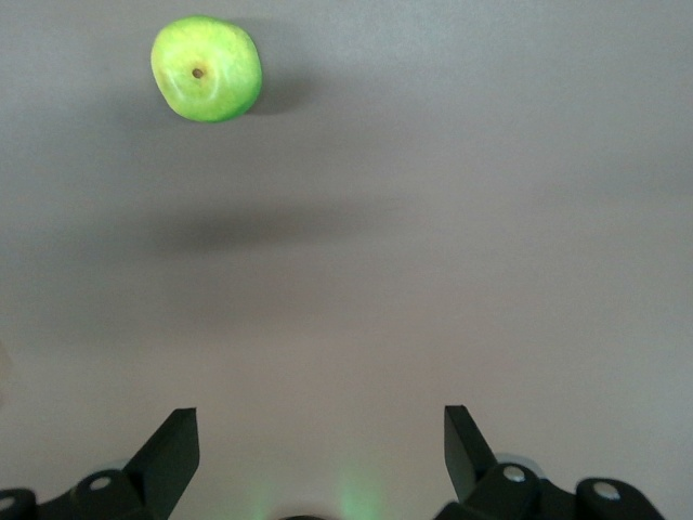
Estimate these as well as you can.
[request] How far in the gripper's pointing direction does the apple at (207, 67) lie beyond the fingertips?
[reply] 16.9 centimetres
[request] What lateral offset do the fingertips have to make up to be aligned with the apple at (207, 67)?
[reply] Left 9.3 centimetres
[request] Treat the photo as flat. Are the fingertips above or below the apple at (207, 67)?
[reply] Below
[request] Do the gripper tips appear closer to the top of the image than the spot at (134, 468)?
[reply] Yes
